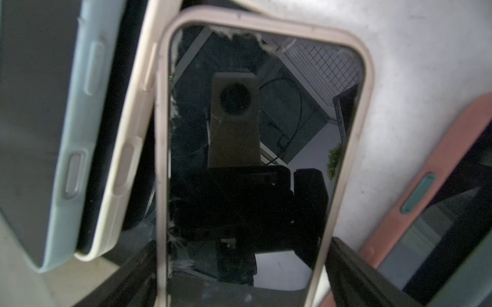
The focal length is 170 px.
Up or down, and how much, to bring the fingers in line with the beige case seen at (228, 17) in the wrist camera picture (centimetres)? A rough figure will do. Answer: up: 10 cm
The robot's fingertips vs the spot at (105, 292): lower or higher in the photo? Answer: higher
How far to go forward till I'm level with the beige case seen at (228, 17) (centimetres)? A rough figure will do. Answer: 2 cm
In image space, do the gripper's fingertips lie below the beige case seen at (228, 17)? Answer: yes
